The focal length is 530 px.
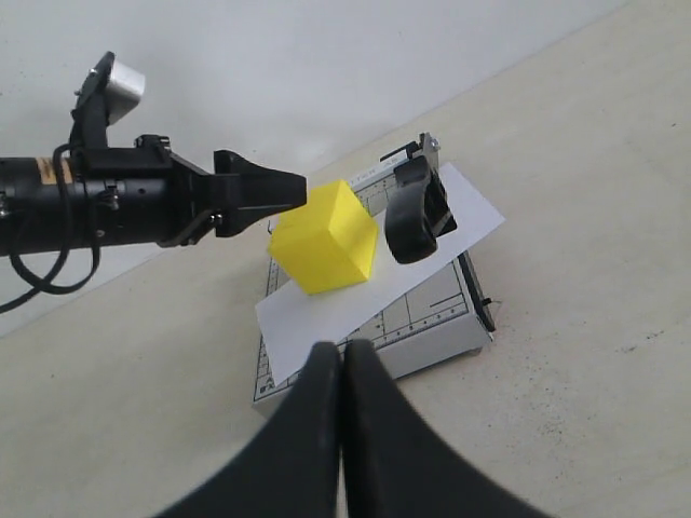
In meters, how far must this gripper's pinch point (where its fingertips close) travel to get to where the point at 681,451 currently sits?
0.230

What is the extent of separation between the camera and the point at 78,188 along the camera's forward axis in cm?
30.6

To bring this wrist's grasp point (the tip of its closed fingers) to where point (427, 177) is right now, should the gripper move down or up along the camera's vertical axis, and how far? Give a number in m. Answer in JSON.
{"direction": "up", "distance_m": 0.062}

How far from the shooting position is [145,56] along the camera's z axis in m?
0.583

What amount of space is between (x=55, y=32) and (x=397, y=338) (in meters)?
0.485

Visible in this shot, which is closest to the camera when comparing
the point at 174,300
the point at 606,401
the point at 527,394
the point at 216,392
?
the point at 606,401

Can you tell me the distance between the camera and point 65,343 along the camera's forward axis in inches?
29.26

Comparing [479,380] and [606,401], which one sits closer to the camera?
[606,401]

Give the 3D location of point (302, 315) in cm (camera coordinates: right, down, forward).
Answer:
(-3.3, 6.5, 43.5)

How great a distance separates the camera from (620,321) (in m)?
0.326

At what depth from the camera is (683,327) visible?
30.3 centimetres

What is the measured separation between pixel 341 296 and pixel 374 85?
29.3 centimetres

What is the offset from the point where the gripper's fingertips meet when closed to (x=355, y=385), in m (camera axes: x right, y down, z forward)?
(0.003, -0.005, -0.026)

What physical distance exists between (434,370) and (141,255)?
21.59 inches

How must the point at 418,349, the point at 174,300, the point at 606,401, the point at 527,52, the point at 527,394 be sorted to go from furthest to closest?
the point at 174,300 → the point at 527,52 → the point at 418,349 → the point at 527,394 → the point at 606,401

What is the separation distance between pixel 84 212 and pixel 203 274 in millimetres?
363

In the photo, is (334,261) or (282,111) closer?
(334,261)

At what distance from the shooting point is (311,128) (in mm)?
649

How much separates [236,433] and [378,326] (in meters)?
0.159

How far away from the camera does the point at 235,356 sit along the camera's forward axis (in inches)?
20.12

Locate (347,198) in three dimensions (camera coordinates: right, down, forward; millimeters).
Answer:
(3, -30, 423)

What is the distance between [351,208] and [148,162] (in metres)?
0.158

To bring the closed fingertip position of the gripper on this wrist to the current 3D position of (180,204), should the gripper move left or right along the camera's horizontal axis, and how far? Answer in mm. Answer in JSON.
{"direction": "left", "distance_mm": 103}

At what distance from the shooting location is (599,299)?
343 mm

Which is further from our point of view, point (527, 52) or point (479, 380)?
point (527, 52)

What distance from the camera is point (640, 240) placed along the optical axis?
1.172ft

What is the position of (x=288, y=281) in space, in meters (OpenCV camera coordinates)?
(-0.050, 0.041, 0.483)
